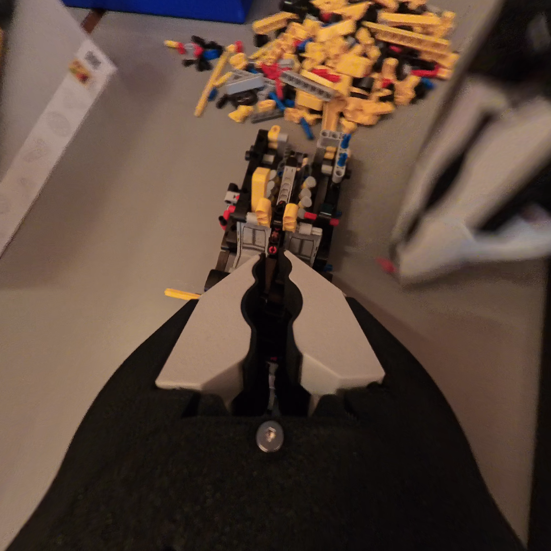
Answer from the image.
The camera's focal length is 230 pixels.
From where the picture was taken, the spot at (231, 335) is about 7.9 cm away.
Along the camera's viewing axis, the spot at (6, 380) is 17.9 cm out.
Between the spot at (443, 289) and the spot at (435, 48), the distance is 22.9 cm.
